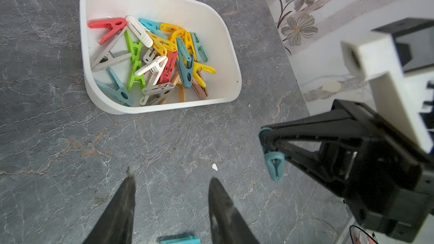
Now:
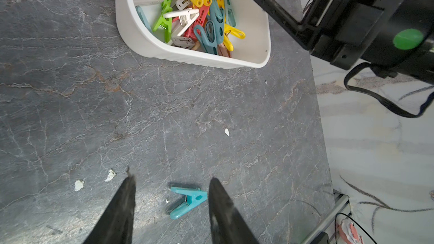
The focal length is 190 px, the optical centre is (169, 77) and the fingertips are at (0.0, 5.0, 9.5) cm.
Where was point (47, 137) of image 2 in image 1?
[24, 220]
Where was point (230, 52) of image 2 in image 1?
[204, 88]
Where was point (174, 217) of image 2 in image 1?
out of view
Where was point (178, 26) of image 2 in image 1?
[152, 76]
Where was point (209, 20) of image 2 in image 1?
[178, 64]
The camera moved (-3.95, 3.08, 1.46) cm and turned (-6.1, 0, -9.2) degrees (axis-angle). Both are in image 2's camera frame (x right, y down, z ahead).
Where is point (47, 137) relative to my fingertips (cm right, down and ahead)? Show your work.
In image 1: (24, 220)
Lens distortion: small
With the camera's turn undone = (24, 220) rotated by (6.1, 0, 9.2) degrees = (15, 168)
Parallax in x = 15 - 47 = -32 px
Pixels from centre = 15 - 169 = -154 px
Depth = (focal length * move right - pixels from centre * move ahead) / parallax = (190 * (-3.95) - (-154) * 1.46) / (-32) = (-750.5 - (-224.84)) / (-32) = -525.66 / (-32) = 16.4 cm
Right of the camera: about -10.7 cm
Down from the camera: about 4.8 cm
From the fingertips = (right, down, depth) - fingertips = (-10.7, 4.8, 16.4) - (0.0, 5.0, 9.5) = (-10.7, -0.2, 6.9) cm
Between the fingers? no
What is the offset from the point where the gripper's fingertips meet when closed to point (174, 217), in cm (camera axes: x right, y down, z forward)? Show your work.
In image 1: out of view, so can't triangulate
Depth by eye: about 22.2 cm
Right of the camera: about 0.6 cm
Down from the camera: about 15.4 cm
From the fingertips = (right, down, depth) - fingertips = (0.6, 15.4, 22.2) - (0.0, 5.0, 9.5) = (0.6, 10.4, 12.7) cm
Between the fingers? no
